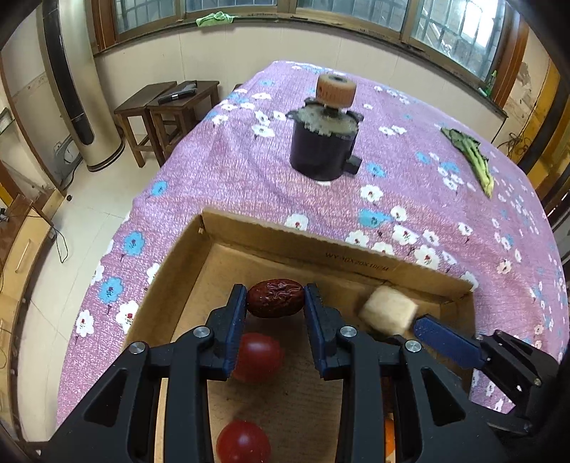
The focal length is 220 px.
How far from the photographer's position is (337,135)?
0.159 metres

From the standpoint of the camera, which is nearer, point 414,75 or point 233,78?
point 414,75

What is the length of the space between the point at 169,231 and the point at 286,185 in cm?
10.5

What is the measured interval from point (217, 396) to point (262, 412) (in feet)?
0.091

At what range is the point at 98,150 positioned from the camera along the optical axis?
1152 millimetres

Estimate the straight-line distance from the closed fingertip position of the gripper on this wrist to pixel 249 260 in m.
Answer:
0.032

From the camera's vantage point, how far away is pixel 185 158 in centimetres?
19.7

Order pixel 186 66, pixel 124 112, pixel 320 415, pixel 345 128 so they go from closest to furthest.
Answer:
pixel 320 415, pixel 345 128, pixel 124 112, pixel 186 66

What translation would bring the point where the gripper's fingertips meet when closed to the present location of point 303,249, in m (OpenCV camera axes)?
(0.018, -0.026, 0.001)

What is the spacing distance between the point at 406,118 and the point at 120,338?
19.33 inches

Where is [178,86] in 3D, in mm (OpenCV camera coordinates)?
(-545, -841, 956)

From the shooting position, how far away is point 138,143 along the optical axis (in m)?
1.294

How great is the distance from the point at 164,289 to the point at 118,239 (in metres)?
0.080

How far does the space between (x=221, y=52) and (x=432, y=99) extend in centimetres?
117.4

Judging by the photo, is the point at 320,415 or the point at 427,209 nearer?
the point at 320,415

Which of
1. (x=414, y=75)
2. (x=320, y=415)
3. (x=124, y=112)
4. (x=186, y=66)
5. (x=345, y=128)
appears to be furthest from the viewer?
(x=186, y=66)

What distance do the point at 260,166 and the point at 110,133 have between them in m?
1.715

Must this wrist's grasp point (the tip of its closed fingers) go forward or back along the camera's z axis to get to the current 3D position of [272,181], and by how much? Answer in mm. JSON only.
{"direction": "forward", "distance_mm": 60}

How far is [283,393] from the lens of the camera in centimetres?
10.5

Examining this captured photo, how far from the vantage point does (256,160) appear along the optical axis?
0.667 feet

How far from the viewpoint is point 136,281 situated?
0.129 meters

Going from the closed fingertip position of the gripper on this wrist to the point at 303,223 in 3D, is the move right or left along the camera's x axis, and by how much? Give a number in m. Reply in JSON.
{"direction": "right", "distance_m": 0.022}

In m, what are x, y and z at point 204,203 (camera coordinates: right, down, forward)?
(-0.055, -0.023, 0.165)

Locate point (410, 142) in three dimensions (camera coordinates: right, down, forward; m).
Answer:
(0.204, -0.137, 0.261)

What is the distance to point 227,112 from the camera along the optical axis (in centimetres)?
23.7

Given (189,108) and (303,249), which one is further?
(189,108)

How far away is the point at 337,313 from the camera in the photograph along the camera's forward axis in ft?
0.303
